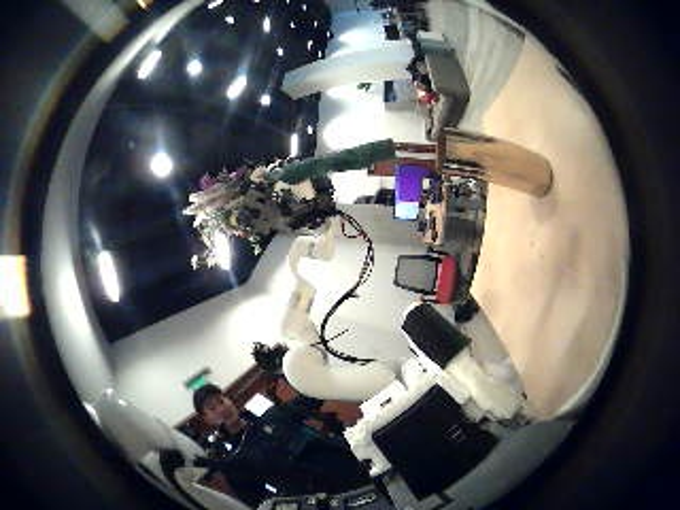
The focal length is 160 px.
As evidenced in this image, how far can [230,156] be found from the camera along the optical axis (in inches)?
90.33

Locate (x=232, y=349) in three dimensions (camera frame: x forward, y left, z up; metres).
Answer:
(1.475, 1.192, -1.143)

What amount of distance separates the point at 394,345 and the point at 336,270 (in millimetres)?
1316

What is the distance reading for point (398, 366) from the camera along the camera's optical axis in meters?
0.358

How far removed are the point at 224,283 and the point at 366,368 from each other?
3.292 meters

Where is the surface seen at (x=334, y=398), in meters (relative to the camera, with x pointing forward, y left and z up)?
(0.303, 0.002, -0.359)

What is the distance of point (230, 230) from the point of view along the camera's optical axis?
36.1cm

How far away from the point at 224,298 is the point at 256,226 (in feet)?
9.298

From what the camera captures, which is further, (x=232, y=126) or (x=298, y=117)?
(x=298, y=117)

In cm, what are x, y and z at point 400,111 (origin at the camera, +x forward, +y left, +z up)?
(306.3, -164.6, 353.4)

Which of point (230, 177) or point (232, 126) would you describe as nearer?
point (230, 177)

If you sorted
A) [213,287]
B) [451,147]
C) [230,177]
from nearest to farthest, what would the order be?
[451,147] < [230,177] < [213,287]

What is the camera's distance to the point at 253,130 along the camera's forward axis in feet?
8.267

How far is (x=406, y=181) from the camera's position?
1.739m

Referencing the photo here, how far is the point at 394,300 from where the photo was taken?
2.012 metres

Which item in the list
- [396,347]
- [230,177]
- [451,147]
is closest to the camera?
[451,147]

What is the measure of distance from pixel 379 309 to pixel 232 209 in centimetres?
199.2

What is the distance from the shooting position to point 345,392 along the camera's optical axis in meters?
0.307

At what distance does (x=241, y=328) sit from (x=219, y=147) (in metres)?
2.879

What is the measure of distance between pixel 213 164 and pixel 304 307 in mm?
2969

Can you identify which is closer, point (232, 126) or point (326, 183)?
point (326, 183)

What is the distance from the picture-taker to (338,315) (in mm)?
1934

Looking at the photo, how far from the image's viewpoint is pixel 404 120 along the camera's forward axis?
312.2 centimetres
